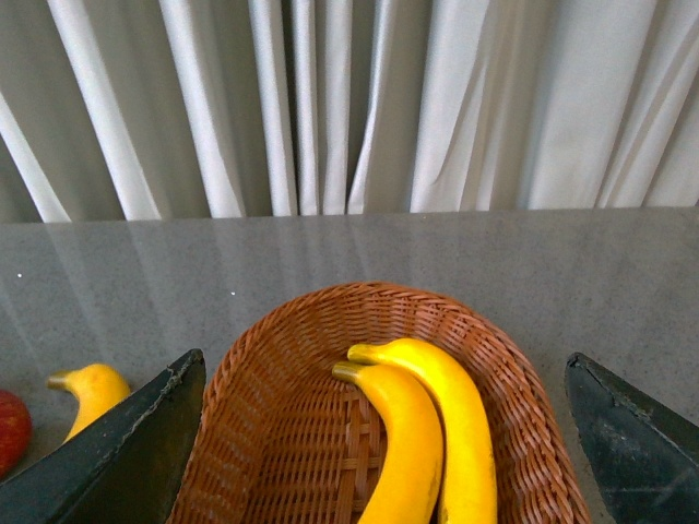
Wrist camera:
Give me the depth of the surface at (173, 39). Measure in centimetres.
54.6 cm.

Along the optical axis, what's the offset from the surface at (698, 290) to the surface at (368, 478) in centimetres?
-19.6 cm.

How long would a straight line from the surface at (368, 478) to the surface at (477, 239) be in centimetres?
39.3 cm.

